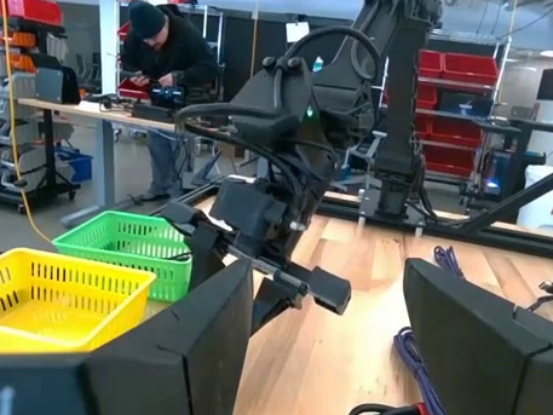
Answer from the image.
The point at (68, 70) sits 2.4 metres from the camera.
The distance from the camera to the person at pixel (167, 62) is 2.2 metres.
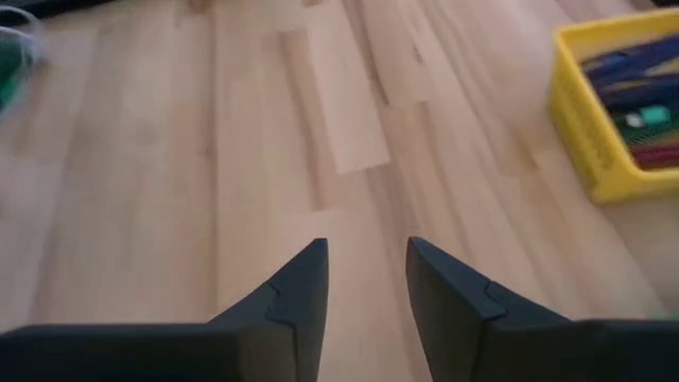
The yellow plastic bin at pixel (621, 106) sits 0.2 metres from the camera.
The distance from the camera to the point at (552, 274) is 0.2 metres.
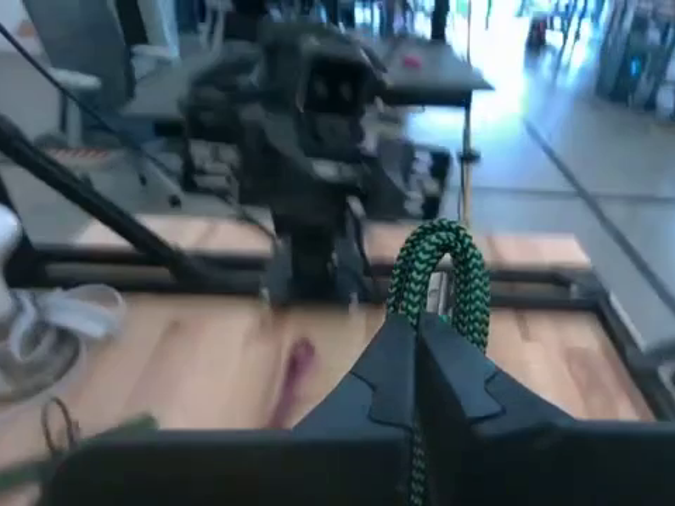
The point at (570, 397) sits 0.5 metres from the camera.
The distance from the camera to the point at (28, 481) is 0.4 metres.
